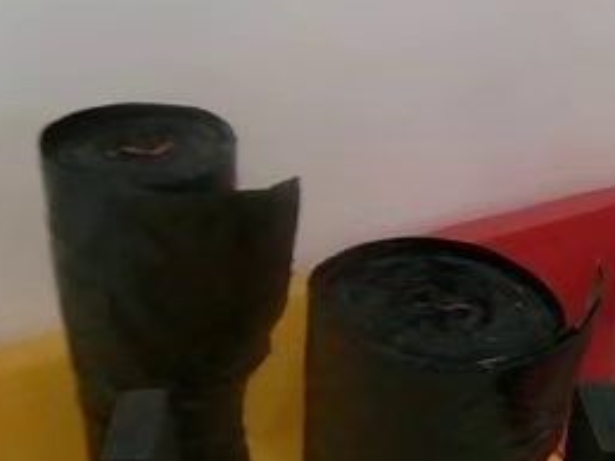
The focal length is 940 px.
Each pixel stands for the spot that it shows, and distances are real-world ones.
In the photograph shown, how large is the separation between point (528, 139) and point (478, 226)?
1.82 inches

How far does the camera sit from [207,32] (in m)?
0.305

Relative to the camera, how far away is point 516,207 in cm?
43.5

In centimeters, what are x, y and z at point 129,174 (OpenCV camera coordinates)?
(-4.2, -1.3, 22.5)

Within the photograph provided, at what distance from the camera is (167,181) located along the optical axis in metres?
0.222

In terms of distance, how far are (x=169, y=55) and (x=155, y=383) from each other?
0.364ft

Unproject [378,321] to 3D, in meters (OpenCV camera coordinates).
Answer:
(0.013, 0.017, 0.168)

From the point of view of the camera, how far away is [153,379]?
9.56 inches

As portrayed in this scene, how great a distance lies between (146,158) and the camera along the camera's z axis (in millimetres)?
232

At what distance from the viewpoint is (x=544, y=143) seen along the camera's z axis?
1.400 feet

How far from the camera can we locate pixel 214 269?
22.9 centimetres

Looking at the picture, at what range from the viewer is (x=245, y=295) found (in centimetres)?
23.6

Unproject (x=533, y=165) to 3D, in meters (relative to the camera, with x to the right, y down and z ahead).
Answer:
(0.103, -0.029, 0.428)

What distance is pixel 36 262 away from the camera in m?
0.318

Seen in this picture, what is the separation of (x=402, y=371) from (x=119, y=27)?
6.68 inches

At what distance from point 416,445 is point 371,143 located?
0.688 ft

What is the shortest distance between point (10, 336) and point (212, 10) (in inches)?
5.14
